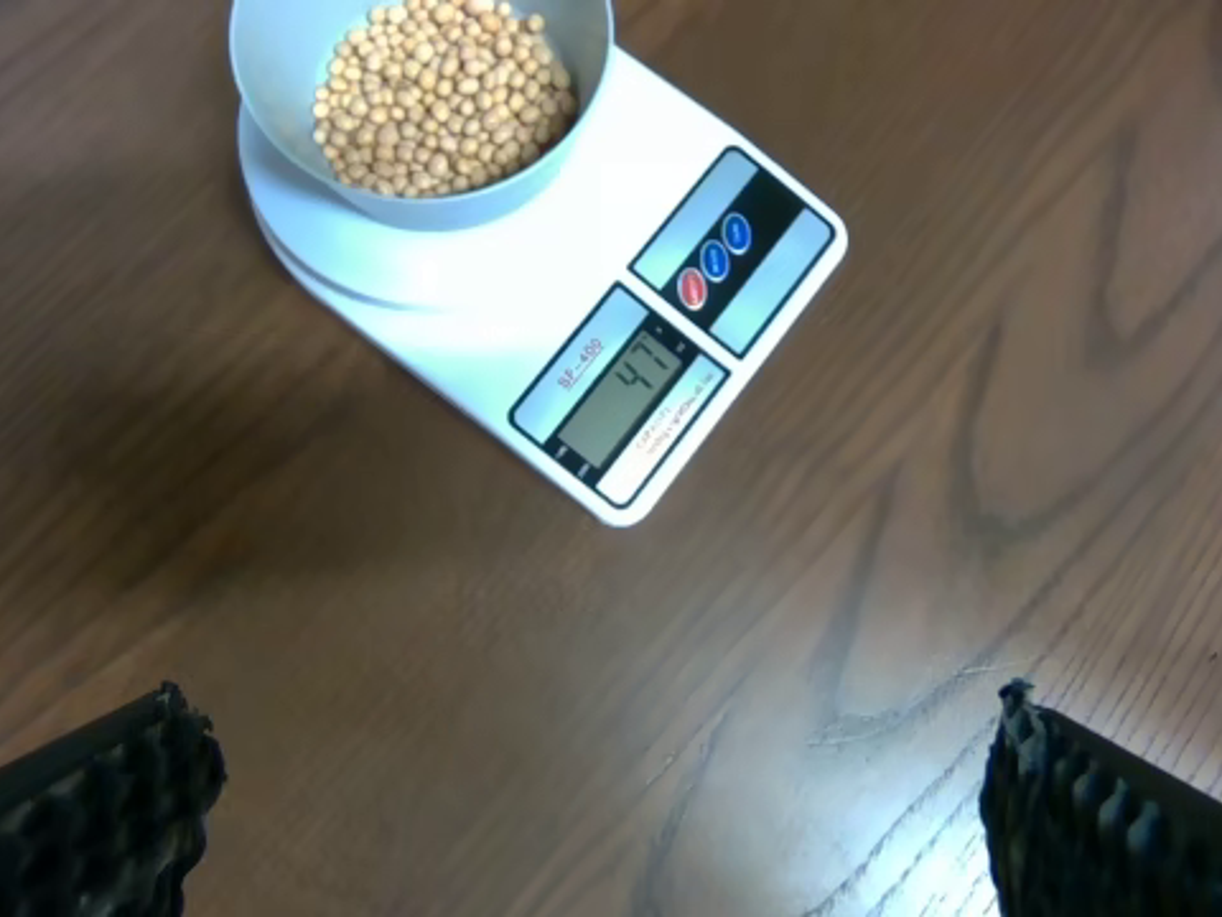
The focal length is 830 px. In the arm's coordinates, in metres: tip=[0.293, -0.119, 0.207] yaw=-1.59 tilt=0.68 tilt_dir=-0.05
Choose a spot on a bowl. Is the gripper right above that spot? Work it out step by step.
Bowl: at (276, 62)
Going straight down, the gripper lands at: (588, 678)
Error right in the picture ≈ -0.105 m
Error up in the picture ≈ 0.196 m
Picture right, in the arm's axes = (cos(yaw), sin(yaw)) = (cos(-1.59), sin(-1.59)) = (-0.019, -1.000)
Picture up, in the arm's axes = (-sin(yaw), cos(yaw)) = (1.000, -0.019)
Move = error right × picture right + error up × picture up = -0.105 × (-0.019, -1.000) + 0.196 × (1.000, -0.019) = (0.198, 0.101) m
New position = tip + move = (0.293, -0.119) + (0.198, 0.101) = (0.491, -0.018) m
Length of the move = √(0.198² + 0.101²) = 0.222 m
Lined up (within 0.02 m)? 0.222 ≥ 0.02, so no
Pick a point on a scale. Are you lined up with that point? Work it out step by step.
Scale: at (586, 317)
Going straight down, the gripper lands at: (588, 678)
Error right in the picture ≈ -0.002 m
Error up in the picture ≈ 0.130 m
Picture right, in the arm's axes = (cos(yaw), sin(yaw)) = (cos(-1.59), sin(-1.59)) = (-0.019, -1.000)
Picture up, in the arm's axes = (-sin(yaw), cos(yaw)) = (1.000, -0.019)
Move = error right × picture right + error up × picture up = -0.002 × (-0.019, -1.000) + 0.130 × (1.000, -0.019) = (0.130, 0.000) m
New position = tip + move = (0.293, -0.119) + (0.130, 0.000) = (0.423, -0.119) m
Length of the move = √(0.130² + 0.000²) = 0.130 m
Lined up (within 0.02 m)? 0.130 ≥ 0.02, so no
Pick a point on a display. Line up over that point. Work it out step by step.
Display: at (627, 393)
Going straight down, the gripper lands at: (588, 678)
Error right in the picture ≈ 0.013 m
Error up in the picture ≈ 0.102 m
Picture right, in the arm's axes = (cos(yaw), sin(yaw)) = (cos(-1.59), sin(-1.59)) = (-0.019, -1.000)
Picture up, in the arm's axes = (-sin(yaw), cos(yaw)) = (1.000, -0.019)
Move = error right × picture right + error up × picture up = 0.013 × (-0.019, -1.000) + 0.102 × (1.000, -0.019) = (0.102, -0.015) m
New position = tip + move = (0.293, -0.119) + (0.102, -0.015) = (0.395, -0.134) m
Length of the move = √(0.102² + (-0.015)²) = 0.103 m
Lined up already (within 0.02 m)? 0.103 ≥ 0.02, so no
